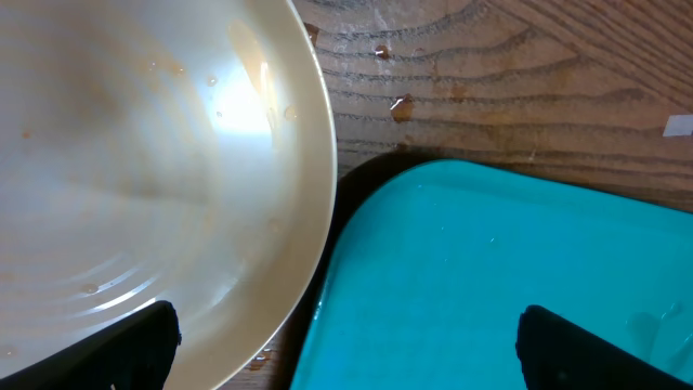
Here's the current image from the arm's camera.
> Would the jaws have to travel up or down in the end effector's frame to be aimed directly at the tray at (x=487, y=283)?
In the gripper's own frame, pointing straight at the tray at (x=487, y=283) requires the gripper to move down.
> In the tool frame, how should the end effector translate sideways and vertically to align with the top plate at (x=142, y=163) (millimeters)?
Shift 72 millimeters to the left and 28 millimeters up.
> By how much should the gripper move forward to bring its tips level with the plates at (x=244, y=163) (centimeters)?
5.3 centimeters or so.
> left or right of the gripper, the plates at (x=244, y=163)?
For the plates at (x=244, y=163), it's left.
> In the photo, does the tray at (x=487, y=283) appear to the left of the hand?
no
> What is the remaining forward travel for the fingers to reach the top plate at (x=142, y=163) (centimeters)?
Around 4.5 centimeters to go.
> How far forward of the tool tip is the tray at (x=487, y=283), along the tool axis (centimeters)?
Still 8.4 centimeters.
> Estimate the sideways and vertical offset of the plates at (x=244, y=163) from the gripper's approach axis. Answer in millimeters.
To center the plates at (x=244, y=163) on the tool axis, the gripper moves 38 millimeters to the left and 25 millimeters up.
